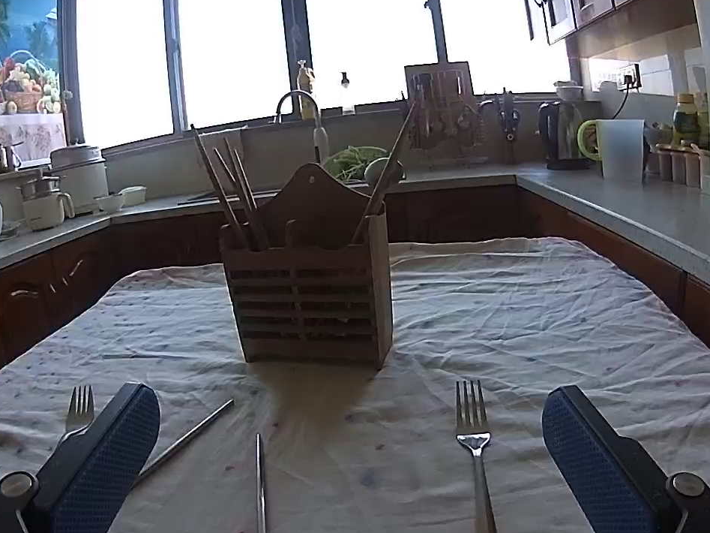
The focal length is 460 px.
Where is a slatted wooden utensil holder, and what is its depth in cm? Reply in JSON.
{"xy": [310, 298], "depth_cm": 41.2}
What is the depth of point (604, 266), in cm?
57.1
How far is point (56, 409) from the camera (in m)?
0.362
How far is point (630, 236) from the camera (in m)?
0.611
